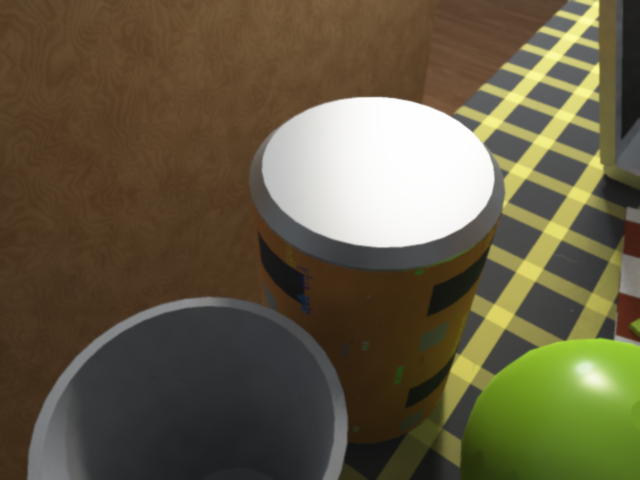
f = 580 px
which nearer the can at column 376, row 247 vs the surface at column 460, row 315 = can at column 376, row 247
depth at the surface at column 446, row 258 (cm) = 14.6
3D dist the can at column 376, row 247 to the surface at column 446, row 258 (cm) = 1.8
3D dist the surface at column 332, row 213 to the surface at column 571, row 373 (cm) = 8.1
farther target (the surface at column 332, row 213, the surface at column 587, row 268) = surface at column 587, row 268
farther item, the surface at column 636, row 349 vs the surface at column 524, row 326 = surface at column 524, row 326
